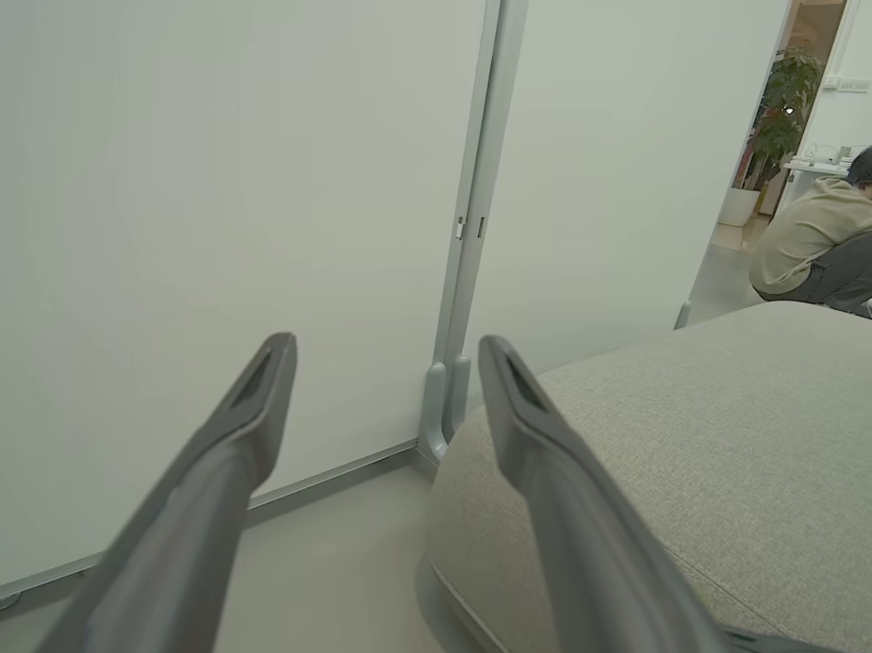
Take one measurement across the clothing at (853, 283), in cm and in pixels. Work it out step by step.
Physical size ≈ 23.9 cm
Opposite edges: (833, 248), (864, 303)
Size in pixels = √((864 − 833)² + (303 − 248)²) = 63 px
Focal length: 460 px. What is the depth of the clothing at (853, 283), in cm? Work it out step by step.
Distance from the camera = focal length × physical size / size in pixels = 460 × 23.9 / 63 = 174.5 cm
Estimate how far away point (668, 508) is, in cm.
38.9
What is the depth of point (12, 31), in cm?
36.0
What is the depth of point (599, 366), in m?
0.615
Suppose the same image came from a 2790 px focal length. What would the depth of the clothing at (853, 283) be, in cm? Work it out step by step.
Distance from the camera = focal length × physical size / size in pixels = 2790 × 23.9 / 63 = 1058.4 cm
